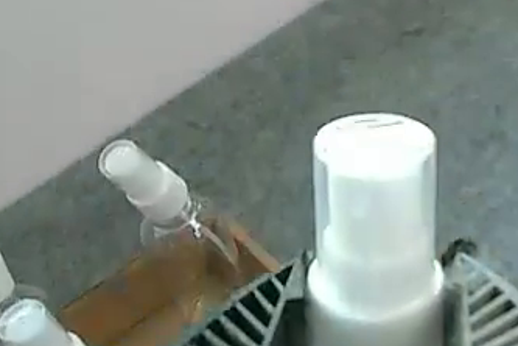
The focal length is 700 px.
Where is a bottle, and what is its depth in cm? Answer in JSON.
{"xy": [185, 239], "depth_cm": 33.2}
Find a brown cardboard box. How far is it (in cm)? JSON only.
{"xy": [131, 328], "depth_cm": 39.4}
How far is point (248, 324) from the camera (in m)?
0.113
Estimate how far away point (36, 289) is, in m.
0.429
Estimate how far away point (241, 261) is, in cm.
38.9
